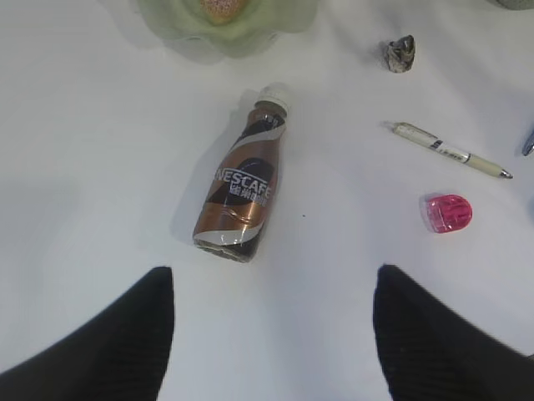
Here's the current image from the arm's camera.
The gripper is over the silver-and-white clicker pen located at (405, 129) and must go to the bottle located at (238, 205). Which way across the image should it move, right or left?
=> left
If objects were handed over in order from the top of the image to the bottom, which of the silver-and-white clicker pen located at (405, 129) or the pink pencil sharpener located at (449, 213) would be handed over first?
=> the silver-and-white clicker pen
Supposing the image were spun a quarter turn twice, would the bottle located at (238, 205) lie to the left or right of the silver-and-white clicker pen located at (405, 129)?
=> right
